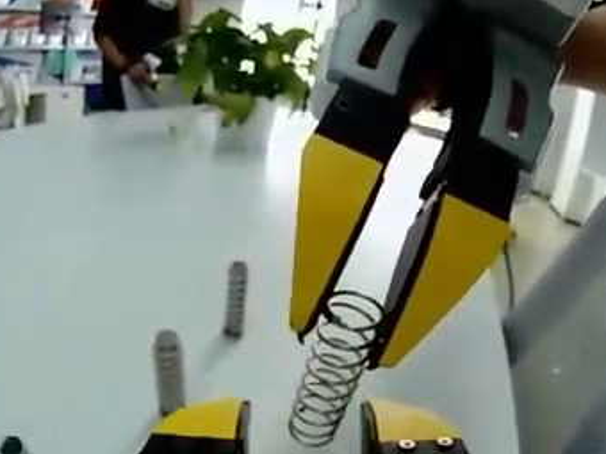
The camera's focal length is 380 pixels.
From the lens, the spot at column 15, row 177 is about 19in away.
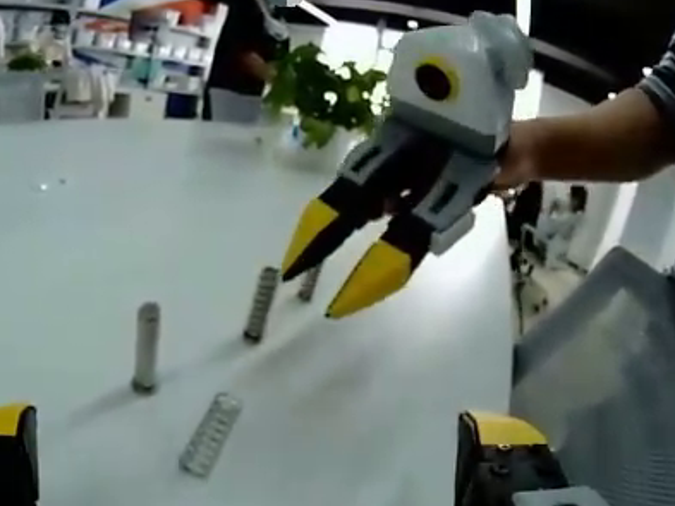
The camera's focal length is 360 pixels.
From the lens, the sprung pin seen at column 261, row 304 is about 9in away.
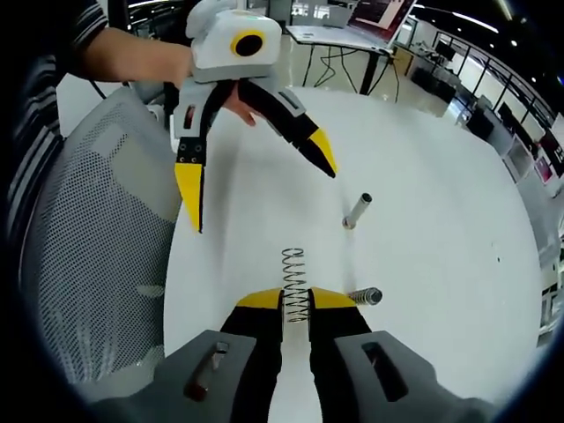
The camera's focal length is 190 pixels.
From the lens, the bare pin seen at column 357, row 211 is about 7in away.
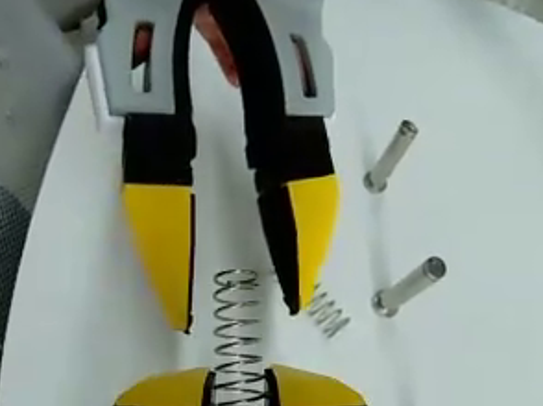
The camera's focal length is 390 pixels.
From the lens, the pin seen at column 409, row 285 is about 7in away.
